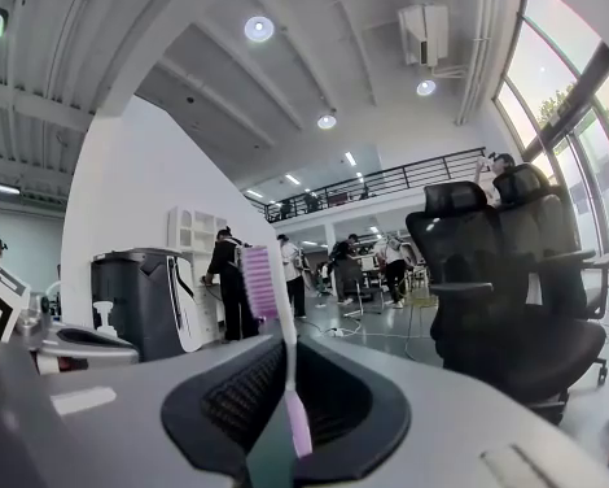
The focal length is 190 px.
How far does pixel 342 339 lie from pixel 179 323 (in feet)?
5.480

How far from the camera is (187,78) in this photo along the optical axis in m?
3.516

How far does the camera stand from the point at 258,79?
428.9 cm

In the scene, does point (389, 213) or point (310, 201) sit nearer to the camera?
point (389, 213)

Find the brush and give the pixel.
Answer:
[292,356]

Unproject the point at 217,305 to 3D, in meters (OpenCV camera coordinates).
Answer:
(-1.187, 0.847, 2.454)

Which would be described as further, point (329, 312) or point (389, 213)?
point (389, 213)

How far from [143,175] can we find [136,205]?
17.98 inches

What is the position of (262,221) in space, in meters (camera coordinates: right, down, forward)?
(-1.010, -0.547, 4.599)

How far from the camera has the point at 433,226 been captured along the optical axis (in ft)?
2.621

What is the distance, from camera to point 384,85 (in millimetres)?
4427

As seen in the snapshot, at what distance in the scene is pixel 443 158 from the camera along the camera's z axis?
4.576 metres

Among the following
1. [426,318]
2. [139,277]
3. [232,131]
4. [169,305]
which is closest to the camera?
[139,277]

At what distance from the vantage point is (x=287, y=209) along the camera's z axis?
6907 mm

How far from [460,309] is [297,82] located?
6.421 meters

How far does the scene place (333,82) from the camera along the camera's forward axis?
182.01 inches

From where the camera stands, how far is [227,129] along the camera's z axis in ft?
18.780

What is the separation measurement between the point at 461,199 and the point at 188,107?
268.52 inches
